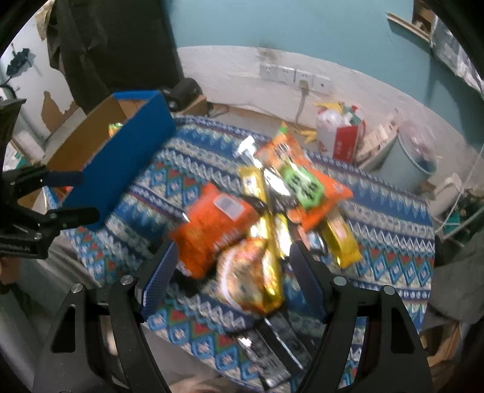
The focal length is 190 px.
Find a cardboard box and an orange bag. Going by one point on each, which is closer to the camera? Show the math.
Cardboard box: pixel (109, 164), depth ≈ 28.3 cm
Orange bag: pixel (220, 219), depth ≈ 22.1 cm
Comparison: 22.1 < 28.3
Closer: orange bag
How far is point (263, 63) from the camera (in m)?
0.699
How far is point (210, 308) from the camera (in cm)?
22.4
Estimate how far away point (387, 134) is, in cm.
54.8
